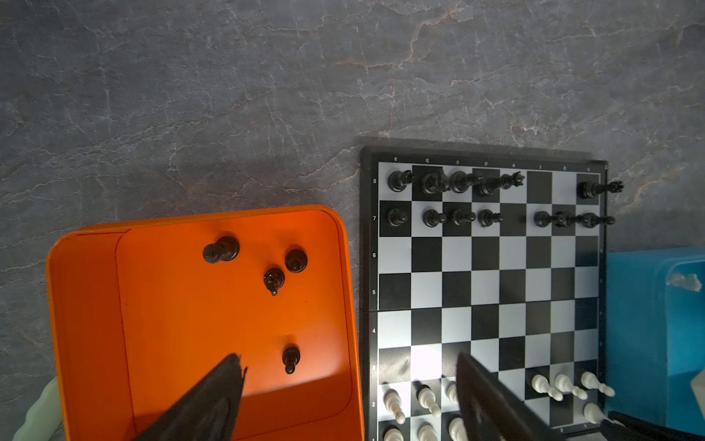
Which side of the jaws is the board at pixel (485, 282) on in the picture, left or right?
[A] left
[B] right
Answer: B
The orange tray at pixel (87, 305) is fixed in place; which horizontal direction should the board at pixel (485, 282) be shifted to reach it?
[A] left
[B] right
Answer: A
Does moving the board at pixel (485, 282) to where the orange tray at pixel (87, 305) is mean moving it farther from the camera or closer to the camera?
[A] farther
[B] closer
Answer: B
